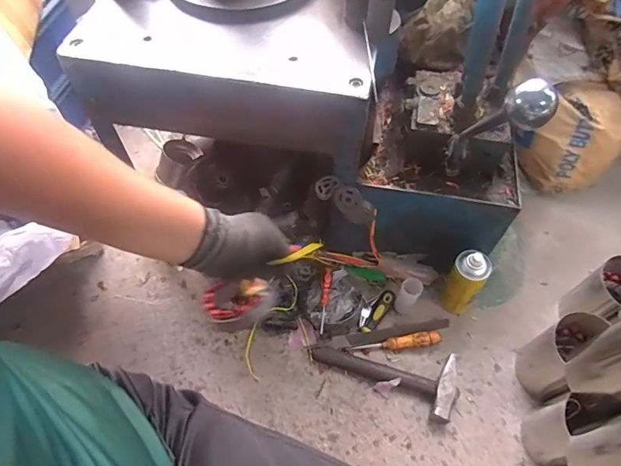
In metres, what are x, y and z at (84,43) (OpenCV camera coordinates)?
(-0.335, -0.281, 0.655)

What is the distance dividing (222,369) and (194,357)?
63mm

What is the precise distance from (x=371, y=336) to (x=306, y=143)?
15.73 inches

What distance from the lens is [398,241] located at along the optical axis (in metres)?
0.876

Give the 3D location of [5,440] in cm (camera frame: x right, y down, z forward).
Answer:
(-12.7, 8.7, 18.2)

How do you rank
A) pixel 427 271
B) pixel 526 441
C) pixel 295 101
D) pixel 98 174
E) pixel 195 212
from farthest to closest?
1. pixel 427 271
2. pixel 526 441
3. pixel 295 101
4. pixel 195 212
5. pixel 98 174

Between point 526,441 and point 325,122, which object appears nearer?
point 325,122

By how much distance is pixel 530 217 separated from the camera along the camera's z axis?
1.007 m

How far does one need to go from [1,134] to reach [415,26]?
27.84 inches

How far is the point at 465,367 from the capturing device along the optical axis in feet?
2.714

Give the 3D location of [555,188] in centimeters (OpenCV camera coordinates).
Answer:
(59.2, -10.6, 102.5)

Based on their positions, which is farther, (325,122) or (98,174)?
(325,122)

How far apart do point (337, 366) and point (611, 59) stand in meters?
0.896

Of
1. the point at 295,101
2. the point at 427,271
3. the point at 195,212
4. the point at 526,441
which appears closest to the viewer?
the point at 195,212

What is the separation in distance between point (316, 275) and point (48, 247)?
471 millimetres

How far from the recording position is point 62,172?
0.372 m

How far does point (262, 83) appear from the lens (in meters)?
0.621

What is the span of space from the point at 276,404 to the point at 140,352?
0.285 m

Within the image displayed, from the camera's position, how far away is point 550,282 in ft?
2.990

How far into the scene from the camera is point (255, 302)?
652 mm

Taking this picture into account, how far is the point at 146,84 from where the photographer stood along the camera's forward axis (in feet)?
2.157

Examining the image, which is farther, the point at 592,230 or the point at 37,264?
the point at 592,230

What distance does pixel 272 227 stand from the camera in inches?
19.89
